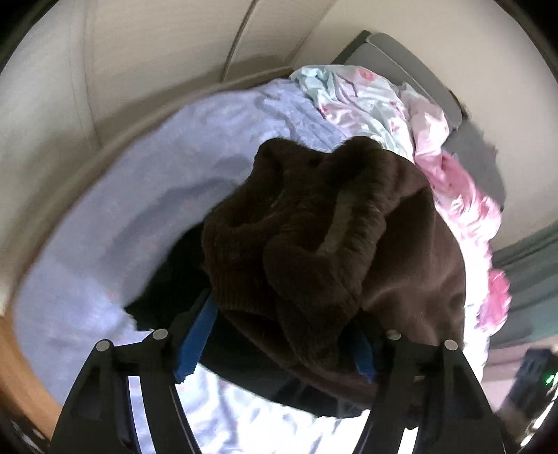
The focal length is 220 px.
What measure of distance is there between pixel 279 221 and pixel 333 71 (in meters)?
0.86

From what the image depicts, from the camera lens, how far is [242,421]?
228 mm

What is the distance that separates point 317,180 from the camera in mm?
97

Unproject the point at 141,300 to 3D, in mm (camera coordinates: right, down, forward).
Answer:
(-128, 60, 170)

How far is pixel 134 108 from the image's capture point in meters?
0.68

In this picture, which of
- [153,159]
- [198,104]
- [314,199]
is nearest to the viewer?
[314,199]

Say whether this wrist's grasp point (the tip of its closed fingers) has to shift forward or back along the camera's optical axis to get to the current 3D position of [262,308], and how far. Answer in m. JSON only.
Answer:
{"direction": "back", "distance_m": 0.045}

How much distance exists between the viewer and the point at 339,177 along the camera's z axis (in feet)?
0.32

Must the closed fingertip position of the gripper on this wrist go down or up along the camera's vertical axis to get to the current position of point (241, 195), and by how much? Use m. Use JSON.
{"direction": "up", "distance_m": 0.055}

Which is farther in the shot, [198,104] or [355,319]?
[198,104]

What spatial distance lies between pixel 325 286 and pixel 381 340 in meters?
0.03

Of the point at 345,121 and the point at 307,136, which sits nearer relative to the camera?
the point at 307,136

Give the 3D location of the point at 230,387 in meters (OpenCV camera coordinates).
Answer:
(-0.064, 0.210, 0.243)

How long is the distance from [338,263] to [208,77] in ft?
4.37

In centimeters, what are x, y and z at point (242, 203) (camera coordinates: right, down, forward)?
(-1.6, -1.7, 10.3)

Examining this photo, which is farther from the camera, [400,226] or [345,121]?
[345,121]

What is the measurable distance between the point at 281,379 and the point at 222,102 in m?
0.52

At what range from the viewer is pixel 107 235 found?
0.23 metres

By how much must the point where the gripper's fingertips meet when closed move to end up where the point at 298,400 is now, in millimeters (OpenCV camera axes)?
(25, 145, 57)

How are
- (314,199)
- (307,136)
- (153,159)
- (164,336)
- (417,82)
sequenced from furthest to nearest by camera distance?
(417,82)
(307,136)
(153,159)
(314,199)
(164,336)

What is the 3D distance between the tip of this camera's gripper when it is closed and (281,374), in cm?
11.6

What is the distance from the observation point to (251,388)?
18.3cm

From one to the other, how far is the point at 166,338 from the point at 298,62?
85.03 inches

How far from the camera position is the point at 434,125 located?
60.7 centimetres

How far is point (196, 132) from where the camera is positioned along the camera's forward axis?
353mm

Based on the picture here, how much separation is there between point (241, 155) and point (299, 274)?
0.33 m

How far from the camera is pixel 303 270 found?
0.07 meters
